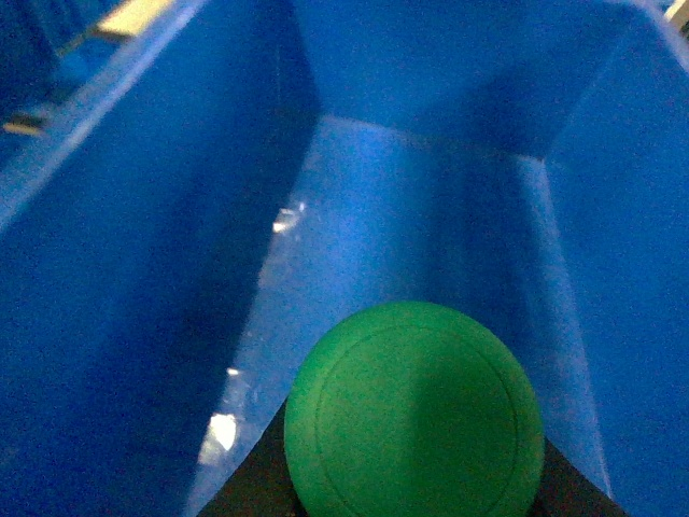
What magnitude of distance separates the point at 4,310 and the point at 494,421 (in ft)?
0.53

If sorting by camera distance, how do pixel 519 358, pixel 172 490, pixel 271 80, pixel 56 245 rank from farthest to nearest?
pixel 271 80 > pixel 519 358 > pixel 172 490 > pixel 56 245

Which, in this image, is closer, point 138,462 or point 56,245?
point 56,245

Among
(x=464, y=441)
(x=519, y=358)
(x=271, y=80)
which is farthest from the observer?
(x=271, y=80)

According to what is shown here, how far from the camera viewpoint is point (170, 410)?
0.27 metres

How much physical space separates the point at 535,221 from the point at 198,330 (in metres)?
0.33

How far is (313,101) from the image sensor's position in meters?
0.47

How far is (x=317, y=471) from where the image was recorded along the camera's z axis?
6.2cm

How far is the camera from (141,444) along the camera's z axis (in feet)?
0.85

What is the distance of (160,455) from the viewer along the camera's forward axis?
258mm

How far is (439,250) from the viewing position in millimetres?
388

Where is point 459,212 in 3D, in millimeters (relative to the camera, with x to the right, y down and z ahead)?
(104, -54, 421)

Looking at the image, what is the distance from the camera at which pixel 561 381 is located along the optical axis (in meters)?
0.33

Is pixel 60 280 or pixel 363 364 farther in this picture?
pixel 60 280

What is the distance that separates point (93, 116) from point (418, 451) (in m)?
0.19

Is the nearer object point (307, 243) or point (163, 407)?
point (163, 407)

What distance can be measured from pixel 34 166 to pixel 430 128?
391 millimetres

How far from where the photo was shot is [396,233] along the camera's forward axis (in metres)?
0.39

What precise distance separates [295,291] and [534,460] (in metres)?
0.28

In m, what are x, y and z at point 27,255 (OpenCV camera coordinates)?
(-0.116, -0.004, 0.152)

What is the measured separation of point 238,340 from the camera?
12.07 inches

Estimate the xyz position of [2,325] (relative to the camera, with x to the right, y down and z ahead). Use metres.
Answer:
(-0.120, 0.020, 0.146)
